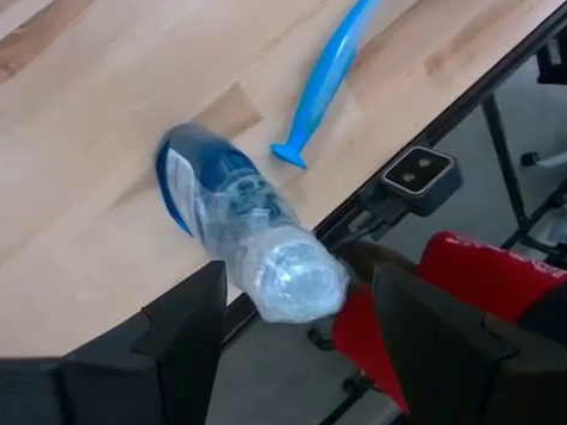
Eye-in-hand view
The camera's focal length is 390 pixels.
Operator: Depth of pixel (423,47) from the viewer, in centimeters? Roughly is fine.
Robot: 31 cm
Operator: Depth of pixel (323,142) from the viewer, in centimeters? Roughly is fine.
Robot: 30 cm
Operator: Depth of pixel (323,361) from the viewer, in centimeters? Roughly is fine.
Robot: 164 cm
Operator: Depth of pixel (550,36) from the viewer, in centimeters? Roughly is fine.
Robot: 37 cm
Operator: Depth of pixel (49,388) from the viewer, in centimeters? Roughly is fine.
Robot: 3 cm
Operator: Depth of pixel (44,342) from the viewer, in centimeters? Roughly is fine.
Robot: 26 cm
